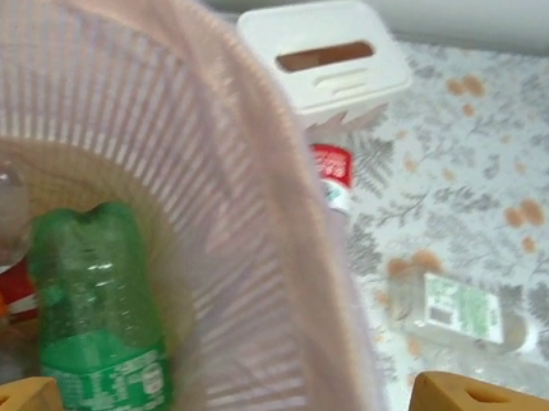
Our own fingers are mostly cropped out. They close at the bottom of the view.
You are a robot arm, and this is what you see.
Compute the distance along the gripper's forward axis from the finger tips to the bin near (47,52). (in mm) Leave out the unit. 130
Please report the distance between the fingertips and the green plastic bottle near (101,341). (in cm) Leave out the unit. 15.5
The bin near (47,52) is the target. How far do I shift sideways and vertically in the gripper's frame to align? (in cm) left 7.2, up 4.5
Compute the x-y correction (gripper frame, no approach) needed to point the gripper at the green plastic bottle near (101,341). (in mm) left 61, down 83
